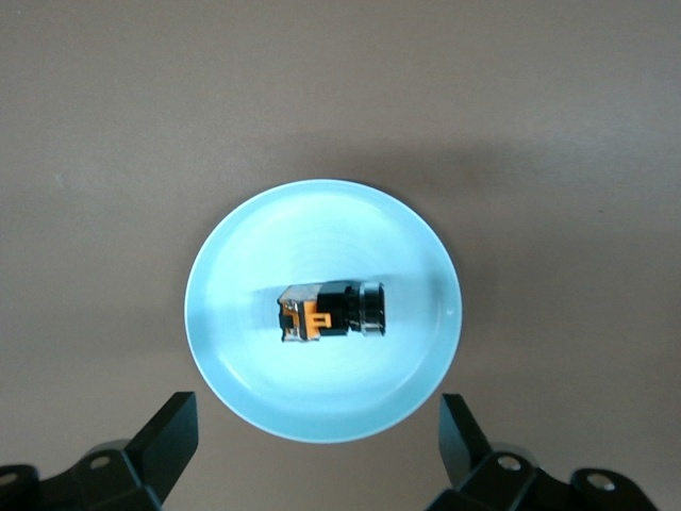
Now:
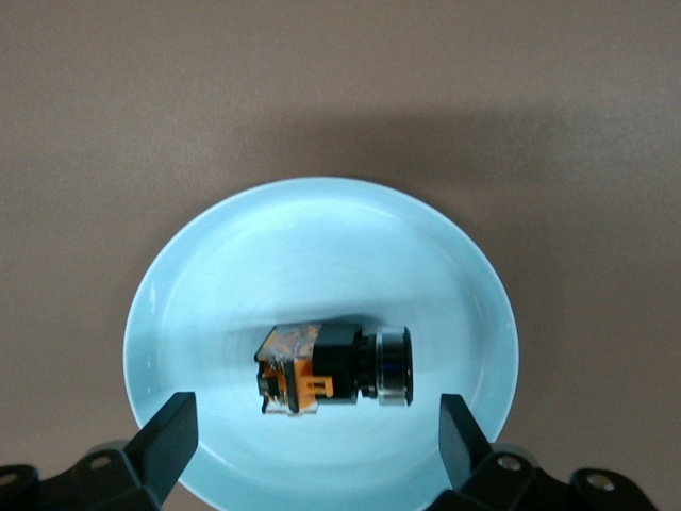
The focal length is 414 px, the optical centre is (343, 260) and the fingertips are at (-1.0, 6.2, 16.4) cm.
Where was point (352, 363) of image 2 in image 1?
[344, 305]
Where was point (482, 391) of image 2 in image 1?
[438, 336]
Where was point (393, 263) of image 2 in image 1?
[374, 241]
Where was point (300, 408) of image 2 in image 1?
[308, 336]
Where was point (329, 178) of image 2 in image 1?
[329, 180]
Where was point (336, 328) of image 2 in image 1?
[333, 283]
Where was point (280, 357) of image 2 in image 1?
[294, 300]
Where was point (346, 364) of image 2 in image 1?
[339, 306]
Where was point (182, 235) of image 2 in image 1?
[226, 221]
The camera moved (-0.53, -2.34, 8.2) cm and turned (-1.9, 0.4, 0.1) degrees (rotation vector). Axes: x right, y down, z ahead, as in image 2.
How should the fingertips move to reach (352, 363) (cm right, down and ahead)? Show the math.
In image 1: (344, 305)
Lens distortion: small
With the camera's turn undone = (344, 305) rotated by (1.9, -0.4, -0.1) degrees = (341, 291)
Shift in y = 291 − 363 = -72 px
Pixels from centre = 291 − 260 = 31 px
Depth = (focal length × move down − pixels from centre × move ahead) / shift = (414 × (-2.34) − 31 × 8.2) / (-72) = (-968.76 − 254.2) / (-72) = -1222.96 / (-72) = 17.0 cm
Right of the camera = (x − centre x) × depth / focal length = (352 − 343) × 17.0 / 414 = 0.4 cm
Down from the camera = (y − centre y) × depth / focal length = (363 − 260) × 17.0 / 414 = 4.2 cm
From the fingertips = (right, down, depth) − fingertips = (0.4, 4.2, 17.0) − (-1.0, 6.2, 16.4) = (1.4, -2.0, 0.6) cm
Between the fingers? no
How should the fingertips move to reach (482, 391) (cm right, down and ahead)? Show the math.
In image 1: (438, 336)
Lens distortion: small
With the camera's turn undone = (438, 336) rotated by (1.9, -0.4, -0.1) degrees = (435, 322)
Shift in y = 322 − 391 = -69 px
Pixels from centre = 322 − 260 = 62 px
Depth = (focal length × move down − pixels from centre × move ahead) / shift = (414 × (-2.34) − 62 × 8.2) / (-69) = (-968.76 − 508.4) / (-69) = -1477.16 / (-69) = 21.4 cm
Right of the camera = (x − centre x) × depth / focal length = (482 − 343) × 21.4 / 414 = 7.2 cm
Down from the camera = (y − centre y) × depth / focal length = (391 − 260) × 21.4 / 414 = 6.8 cm
From the fingertips = (right, down, depth) − fingertips = (7.2, 6.8, 21.4) − (-1.0, 6.2, 16.4) = (8.2, 0.6, 5.0) cm
Between the fingers? no
